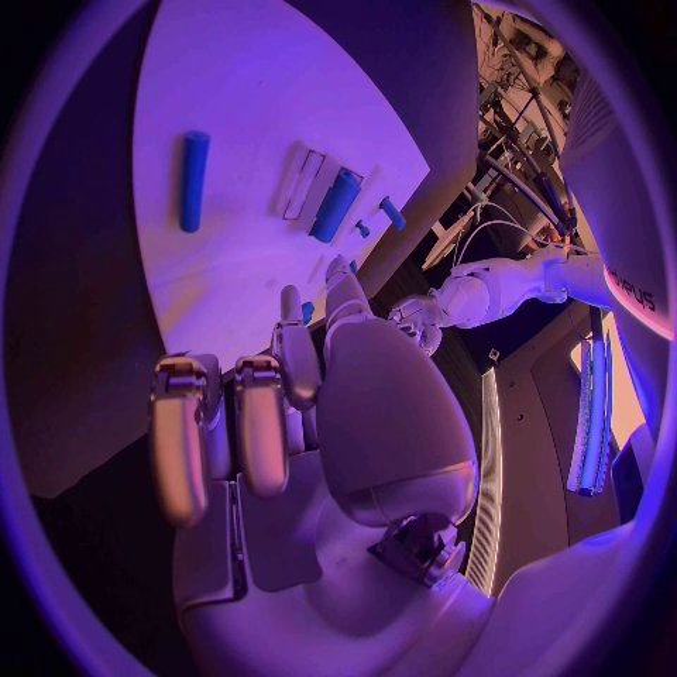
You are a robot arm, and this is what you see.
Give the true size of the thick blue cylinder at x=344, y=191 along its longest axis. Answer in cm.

Roughly 6.0 centimeters.

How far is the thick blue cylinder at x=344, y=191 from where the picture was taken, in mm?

The thick blue cylinder at x=344, y=191 sits about 147 millimeters away.

